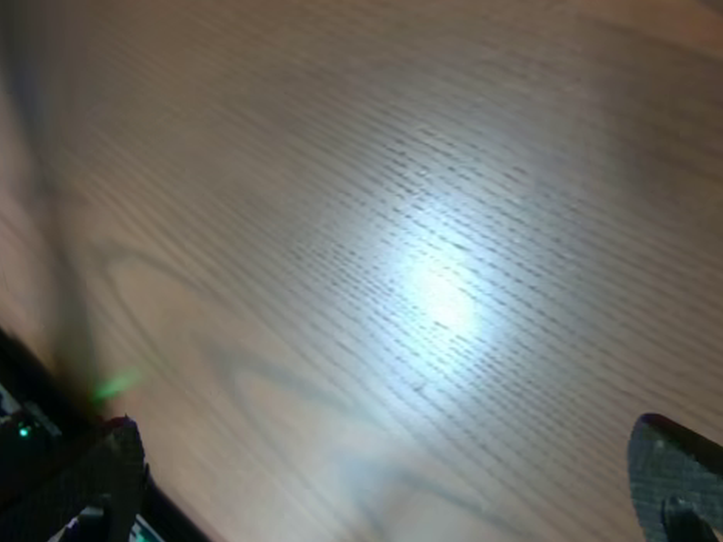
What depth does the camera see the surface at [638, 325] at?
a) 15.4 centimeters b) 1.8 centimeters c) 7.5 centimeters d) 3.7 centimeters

a)

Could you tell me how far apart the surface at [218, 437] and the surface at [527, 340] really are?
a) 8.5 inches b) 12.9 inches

a)

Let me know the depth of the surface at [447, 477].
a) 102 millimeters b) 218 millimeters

b)

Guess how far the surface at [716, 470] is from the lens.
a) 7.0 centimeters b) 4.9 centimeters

a)

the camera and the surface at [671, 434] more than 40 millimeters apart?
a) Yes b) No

a)

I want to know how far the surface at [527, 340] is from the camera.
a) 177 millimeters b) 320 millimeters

a)

